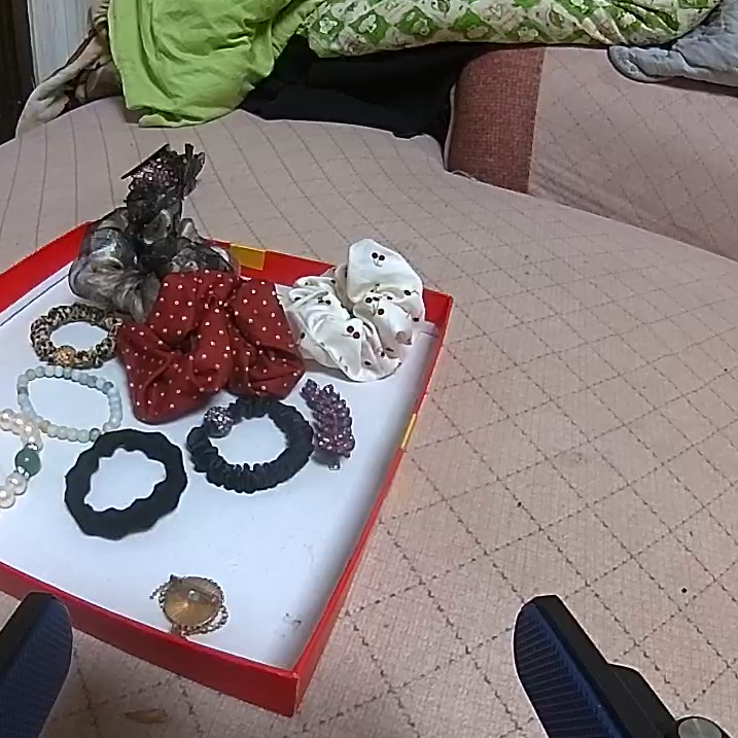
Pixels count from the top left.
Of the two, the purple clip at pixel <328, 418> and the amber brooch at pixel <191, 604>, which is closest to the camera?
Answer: Pretty sure it's the amber brooch.
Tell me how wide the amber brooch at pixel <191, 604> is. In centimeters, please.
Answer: It's about 2.3 centimeters across.
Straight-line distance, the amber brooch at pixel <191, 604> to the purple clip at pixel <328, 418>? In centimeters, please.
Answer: Approximately 11.8 centimeters.
